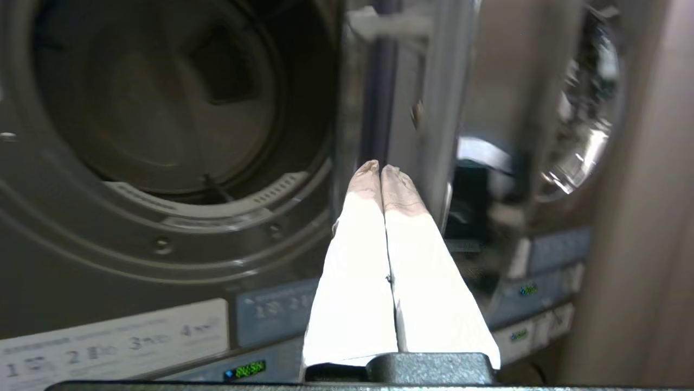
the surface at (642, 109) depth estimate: 37.2 in.
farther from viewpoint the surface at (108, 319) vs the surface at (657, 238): The surface at (657, 238).
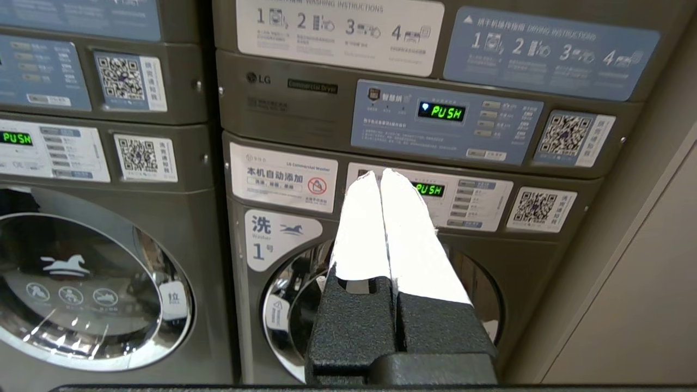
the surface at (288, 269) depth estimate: 28.5 in.
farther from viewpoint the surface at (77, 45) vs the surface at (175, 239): The surface at (175, 239).
